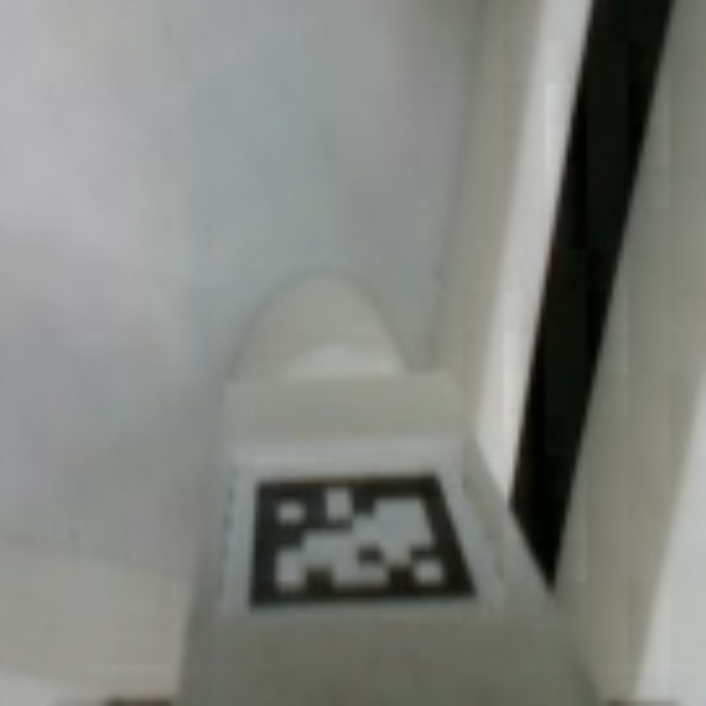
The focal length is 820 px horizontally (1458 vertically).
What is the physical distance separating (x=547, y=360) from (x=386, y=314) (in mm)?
32

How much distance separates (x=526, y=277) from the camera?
4.88 inches

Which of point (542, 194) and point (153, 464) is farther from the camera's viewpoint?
point (153, 464)

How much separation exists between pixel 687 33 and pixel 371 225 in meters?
0.057

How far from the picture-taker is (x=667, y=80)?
5.81 inches

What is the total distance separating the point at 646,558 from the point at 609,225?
0.120 feet

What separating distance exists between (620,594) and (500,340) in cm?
3.7

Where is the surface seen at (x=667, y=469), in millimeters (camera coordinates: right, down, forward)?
(50, 10, 135)

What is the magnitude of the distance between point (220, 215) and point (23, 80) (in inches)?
1.36

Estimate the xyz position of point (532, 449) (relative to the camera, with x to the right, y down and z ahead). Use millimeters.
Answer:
(34, 10, 159)

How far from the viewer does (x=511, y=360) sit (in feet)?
0.411

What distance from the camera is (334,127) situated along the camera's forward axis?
0.466 feet

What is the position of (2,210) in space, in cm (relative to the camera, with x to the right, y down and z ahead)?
(-5.9, -1.3, 13.4)

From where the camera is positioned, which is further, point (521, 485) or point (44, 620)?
point (521, 485)

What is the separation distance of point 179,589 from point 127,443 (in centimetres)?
1.8

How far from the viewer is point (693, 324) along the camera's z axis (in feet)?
0.438

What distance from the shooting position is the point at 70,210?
0.447 ft

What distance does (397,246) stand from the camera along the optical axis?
0.484 feet

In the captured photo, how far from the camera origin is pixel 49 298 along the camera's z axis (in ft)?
0.453

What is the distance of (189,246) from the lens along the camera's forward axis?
14.1 centimetres
